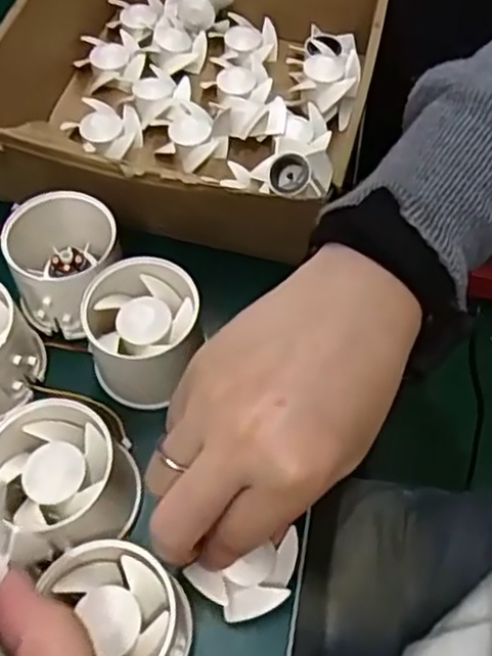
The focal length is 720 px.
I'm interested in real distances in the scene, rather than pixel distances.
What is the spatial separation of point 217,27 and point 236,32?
0.013m

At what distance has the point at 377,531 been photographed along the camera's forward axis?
1.622ft

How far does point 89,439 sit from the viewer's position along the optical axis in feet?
0.999

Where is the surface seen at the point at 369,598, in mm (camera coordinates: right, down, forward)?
(82, 177, 490)

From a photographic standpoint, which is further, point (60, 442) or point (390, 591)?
point (390, 591)

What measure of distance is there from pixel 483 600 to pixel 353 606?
0.096 m

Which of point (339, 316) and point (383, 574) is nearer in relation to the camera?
point (339, 316)

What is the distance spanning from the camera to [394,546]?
0.492 metres

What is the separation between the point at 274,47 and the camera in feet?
1.501

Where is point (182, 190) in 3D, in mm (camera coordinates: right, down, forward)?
(-30, -65, 338)

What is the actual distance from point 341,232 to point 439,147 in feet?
0.197

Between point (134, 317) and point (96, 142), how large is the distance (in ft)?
0.446

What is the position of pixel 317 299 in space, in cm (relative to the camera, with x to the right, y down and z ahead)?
(2.6, -1.0, 26.2)

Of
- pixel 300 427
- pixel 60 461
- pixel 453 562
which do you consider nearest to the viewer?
pixel 300 427

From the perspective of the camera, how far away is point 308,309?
26.2 centimetres

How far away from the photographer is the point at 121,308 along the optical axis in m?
0.333

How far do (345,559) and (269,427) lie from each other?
29.5 cm

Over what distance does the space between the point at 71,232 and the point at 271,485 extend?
0.199 metres

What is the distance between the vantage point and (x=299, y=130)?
0.413 metres

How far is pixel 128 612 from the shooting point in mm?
274

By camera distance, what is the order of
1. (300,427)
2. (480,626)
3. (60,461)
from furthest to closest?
(480,626) → (60,461) → (300,427)

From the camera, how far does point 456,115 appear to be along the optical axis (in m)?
0.294

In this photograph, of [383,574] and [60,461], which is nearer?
[60,461]
